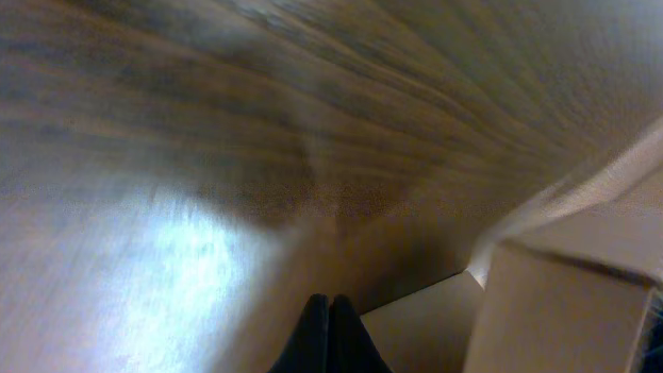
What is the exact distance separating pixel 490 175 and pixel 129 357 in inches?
5.80

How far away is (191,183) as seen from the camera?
64 millimetres

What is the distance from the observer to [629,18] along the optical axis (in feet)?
0.350

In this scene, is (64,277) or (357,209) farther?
(357,209)

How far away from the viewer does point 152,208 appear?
64 millimetres

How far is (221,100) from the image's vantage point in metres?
0.055

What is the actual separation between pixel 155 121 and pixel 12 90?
16 mm

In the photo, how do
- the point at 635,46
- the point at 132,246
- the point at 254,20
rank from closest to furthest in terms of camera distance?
the point at 254,20
the point at 132,246
the point at 635,46

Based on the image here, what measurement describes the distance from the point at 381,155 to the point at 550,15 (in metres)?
0.053

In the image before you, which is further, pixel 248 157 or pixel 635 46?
pixel 635 46

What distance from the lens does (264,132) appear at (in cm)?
6.4

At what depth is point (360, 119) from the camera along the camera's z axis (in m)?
0.075

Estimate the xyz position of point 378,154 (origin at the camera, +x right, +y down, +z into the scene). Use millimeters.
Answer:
(12, -8, 90)

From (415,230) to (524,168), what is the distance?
6.8 centimetres

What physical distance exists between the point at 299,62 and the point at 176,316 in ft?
0.261

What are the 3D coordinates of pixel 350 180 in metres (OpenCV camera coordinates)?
(0.005, -0.002, 0.092)

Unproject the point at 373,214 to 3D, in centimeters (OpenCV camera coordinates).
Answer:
(1.4, 0.9, 11.5)

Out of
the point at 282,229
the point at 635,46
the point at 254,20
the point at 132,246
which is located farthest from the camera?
the point at 635,46

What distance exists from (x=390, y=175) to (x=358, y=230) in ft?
0.085

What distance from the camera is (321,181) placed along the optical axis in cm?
8.5

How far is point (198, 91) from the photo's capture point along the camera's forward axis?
52 millimetres

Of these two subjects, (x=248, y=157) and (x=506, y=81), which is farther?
(x=506, y=81)

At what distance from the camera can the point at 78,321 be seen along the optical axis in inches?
3.00
